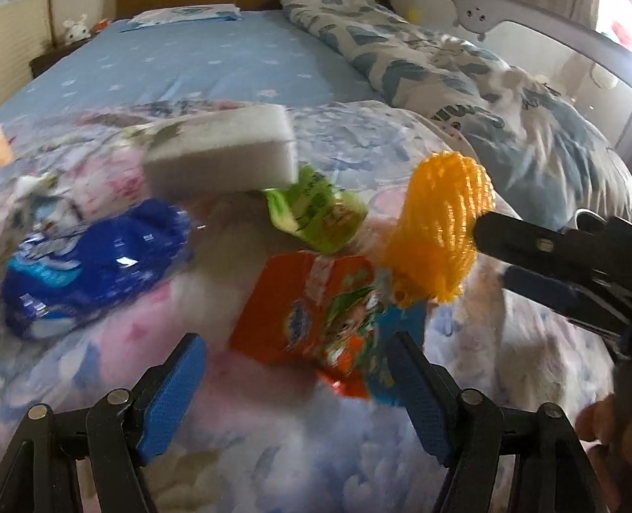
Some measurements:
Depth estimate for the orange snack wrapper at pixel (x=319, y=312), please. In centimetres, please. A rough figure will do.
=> Approximately 13 cm.
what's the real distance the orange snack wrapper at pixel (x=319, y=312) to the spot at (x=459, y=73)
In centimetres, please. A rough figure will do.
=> About 65 cm, straight-line.
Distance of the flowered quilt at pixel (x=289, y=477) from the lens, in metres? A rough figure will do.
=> 0.10 m, roughly.
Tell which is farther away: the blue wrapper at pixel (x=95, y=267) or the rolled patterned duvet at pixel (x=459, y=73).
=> Looks like the rolled patterned duvet.
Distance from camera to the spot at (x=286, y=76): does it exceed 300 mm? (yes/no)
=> yes
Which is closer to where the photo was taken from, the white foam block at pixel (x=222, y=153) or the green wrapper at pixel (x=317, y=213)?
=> The white foam block is in front.
